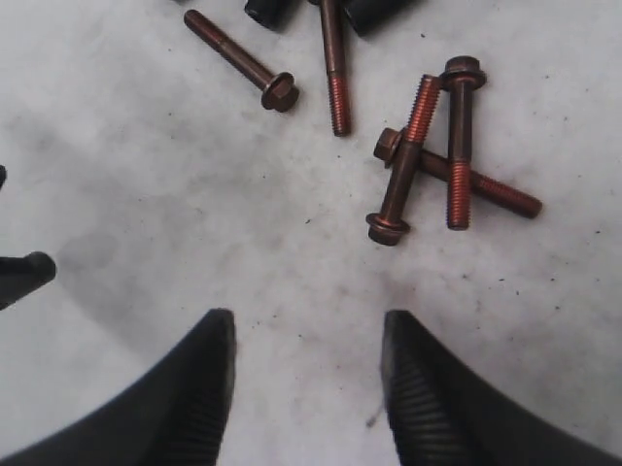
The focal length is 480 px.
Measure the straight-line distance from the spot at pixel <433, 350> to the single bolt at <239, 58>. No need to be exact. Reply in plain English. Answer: Approximately 7 inches.
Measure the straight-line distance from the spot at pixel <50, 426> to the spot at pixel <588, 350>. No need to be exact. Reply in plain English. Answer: Approximately 11 inches.
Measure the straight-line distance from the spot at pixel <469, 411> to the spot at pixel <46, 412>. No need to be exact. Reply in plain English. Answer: Approximately 11 inches.
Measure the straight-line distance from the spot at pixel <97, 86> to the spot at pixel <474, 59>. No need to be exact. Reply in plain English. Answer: Approximately 8 inches.
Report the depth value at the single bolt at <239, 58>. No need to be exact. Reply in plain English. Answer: Around 9 inches.
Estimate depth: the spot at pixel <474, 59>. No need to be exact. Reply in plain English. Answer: Roughly 8 inches.
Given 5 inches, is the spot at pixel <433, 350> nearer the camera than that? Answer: yep
